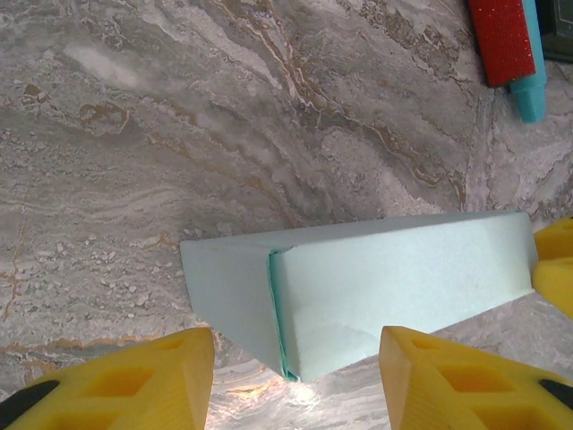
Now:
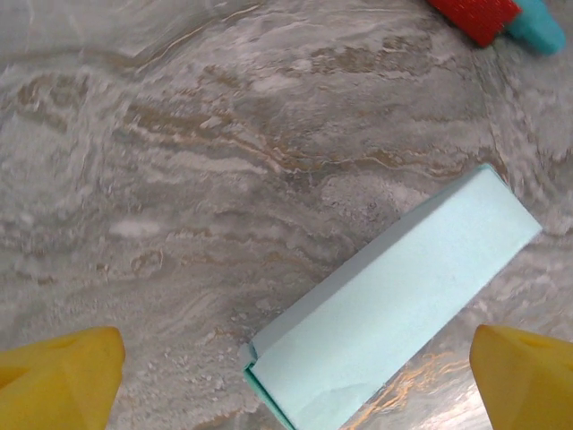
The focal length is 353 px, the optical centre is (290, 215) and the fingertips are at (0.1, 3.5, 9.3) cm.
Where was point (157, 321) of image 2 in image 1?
[90, 196]
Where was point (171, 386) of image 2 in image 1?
[80, 283]
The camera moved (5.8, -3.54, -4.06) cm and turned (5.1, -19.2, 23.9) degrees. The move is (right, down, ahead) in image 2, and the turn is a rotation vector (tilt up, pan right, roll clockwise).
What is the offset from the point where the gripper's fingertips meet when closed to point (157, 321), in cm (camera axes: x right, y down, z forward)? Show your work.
Same point in image 1: (90, 196)
Lens distortion: small
Without the rotation = (90, 196) rotated by (-5.1, 19.2, -23.9) degrees = (236, 278)
Shift in x = 236 - 157 = 79 px
Pixels from centre = 236 - 290 = -54 px
Depth = (focal length * move right - pixels from centre * move ahead) / shift = (353 * 5.8 - (-54) * (-4.06)) / 79 = (2047.4 - 219.24) / 79 = 1828.16 / 79 = 23.1 cm
Right of the camera: about -8.9 cm
Down from the camera: about 7.0 cm
From the fingertips = (right, down, depth) - fingertips = (-8.9, 7.0, 23.1) - (0.1, 3.5, 9.3) = (-9.0, 3.5, 13.8) cm
Would closing now pinch that exact spot? no
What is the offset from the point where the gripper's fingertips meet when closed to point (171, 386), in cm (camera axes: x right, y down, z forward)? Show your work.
Same point in image 1: (80, 283)
Lens distortion: small
Without the rotation = (80, 283) rotated by (-5.1, 19.2, -23.9) degrees = (257, 356)
Shift in x = 257 - 171 = 86 px
Pixels from centre = 257 - 290 = -33 px
Depth = (focal length * move right - pixels from centre * move ahead) / shift = (353 * 5.8 - (-33) * (-4.06)) / 86 = (2047.4 - 133.98) / 86 = 1913.42 / 86 = 22.2 cm
Right of the camera = (x - centre x) * depth / focal length = (171 - 290) * 22.2 / 353 = -7.5 cm
Down from the camera = (y - centre y) * depth / focal length = (386 - 215) * 22.2 / 353 = 10.8 cm
From the fingertips = (right, down, depth) - fingertips = (-7.5, 10.8, 22.2) - (0.1, 3.5, 9.3) = (-7.6, 7.3, 12.9) cm
Would closing now pinch that exact spot? no
